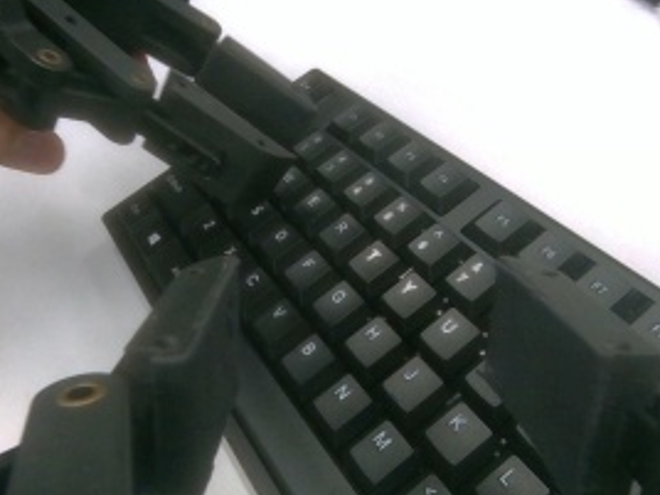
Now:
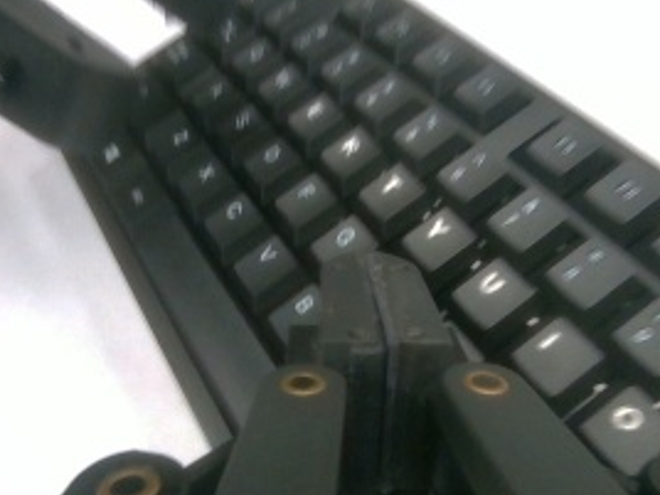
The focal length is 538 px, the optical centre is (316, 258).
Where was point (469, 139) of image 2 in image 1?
[431, 218]
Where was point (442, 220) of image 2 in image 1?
[411, 280]
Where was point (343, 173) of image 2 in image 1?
[336, 248]
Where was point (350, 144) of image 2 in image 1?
[341, 225]
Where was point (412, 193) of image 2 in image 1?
[388, 261]
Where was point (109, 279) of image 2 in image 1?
hidden
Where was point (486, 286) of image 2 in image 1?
[445, 329]
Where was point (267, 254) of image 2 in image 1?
[278, 312]
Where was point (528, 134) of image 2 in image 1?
[476, 212]
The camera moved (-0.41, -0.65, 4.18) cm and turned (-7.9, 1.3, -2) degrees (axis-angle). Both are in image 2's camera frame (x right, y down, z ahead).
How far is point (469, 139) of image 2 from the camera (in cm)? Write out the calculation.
In image 1: (431, 218)
Lens distortion: small
Without the rotation = (431, 218) rotated by (7.9, -1.3, 2) degrees = (423, 146)
Shift in x = 423 − 469 = -46 px
Pixels from centre = 423 − 316 = 107 px
Depth = (focal length × move right − pixels from centre × move ahead) ÷ shift = (538 × (-0.41) − 107 × 4.18) ÷ (-46) = (-220.58 − 447.26) ÷ (-46) = -667.84 ÷ (-46) = 14.5 cm
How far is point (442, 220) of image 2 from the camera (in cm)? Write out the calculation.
In image 1: (411, 280)
Lens distortion: small
Without the rotation = (411, 280) rotated by (7.9, -1.3, 2) degrees = (399, 209)
Shift in x = 399 − 442 = -43 px
Pixels from centre = 399 − 316 = 83 px
Depth = (focal length × move right − pixels from centre × move ahead) ÷ shift = (538 × (-0.41) − 83 × 4.18) ÷ (-43) = (-220.58 − 346.94) ÷ (-43) = -567.52 ÷ (-43) = 13.2 cm
